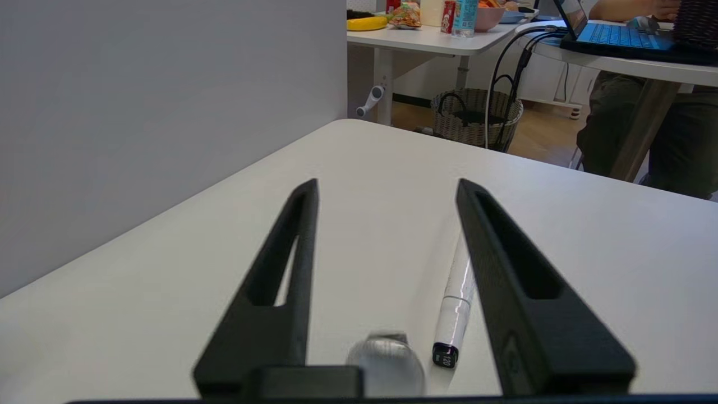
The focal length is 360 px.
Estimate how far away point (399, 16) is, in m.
1.19
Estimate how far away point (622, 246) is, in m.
0.28
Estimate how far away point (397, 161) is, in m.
0.41
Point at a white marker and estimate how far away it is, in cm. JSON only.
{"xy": [452, 323], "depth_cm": 20.3}
